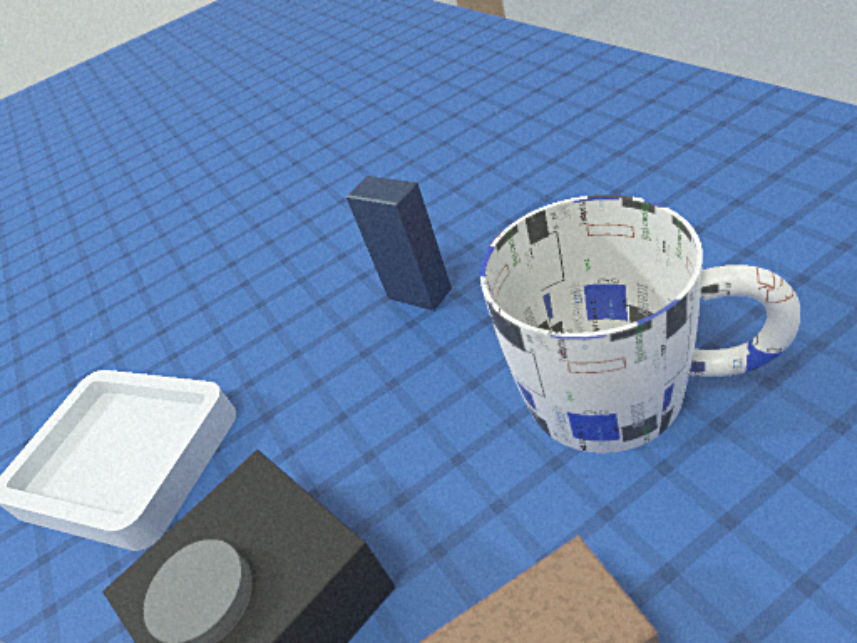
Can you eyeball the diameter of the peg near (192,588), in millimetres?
32

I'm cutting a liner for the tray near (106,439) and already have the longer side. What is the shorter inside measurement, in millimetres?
63

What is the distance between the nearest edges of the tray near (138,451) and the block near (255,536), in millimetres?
34

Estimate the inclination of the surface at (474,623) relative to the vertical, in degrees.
90

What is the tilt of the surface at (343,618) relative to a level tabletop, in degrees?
90

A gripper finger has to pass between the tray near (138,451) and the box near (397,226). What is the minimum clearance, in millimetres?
95

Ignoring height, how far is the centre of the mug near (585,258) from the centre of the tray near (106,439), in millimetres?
223

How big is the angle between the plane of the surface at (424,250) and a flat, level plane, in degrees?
90

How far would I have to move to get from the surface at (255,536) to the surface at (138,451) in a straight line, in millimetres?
114

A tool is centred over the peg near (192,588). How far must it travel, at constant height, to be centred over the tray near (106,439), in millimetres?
123

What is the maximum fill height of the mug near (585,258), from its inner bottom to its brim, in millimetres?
68

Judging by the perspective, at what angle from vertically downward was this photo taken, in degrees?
48

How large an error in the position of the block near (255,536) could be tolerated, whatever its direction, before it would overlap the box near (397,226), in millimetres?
113

